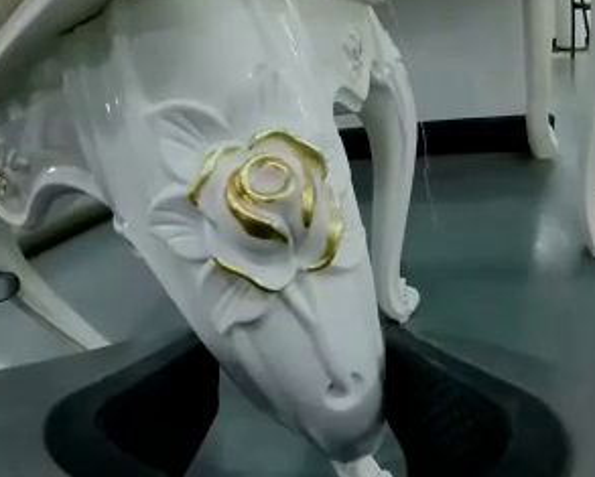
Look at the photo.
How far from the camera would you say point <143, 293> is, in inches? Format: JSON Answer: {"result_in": 22.6}
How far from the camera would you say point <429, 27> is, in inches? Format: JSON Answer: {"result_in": 22.9}
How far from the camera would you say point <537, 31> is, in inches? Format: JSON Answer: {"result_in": 17.1}
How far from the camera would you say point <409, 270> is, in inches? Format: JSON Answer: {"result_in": 18.8}
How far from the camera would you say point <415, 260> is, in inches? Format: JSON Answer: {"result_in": 19.4}
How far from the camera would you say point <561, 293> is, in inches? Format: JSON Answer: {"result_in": 13.7}
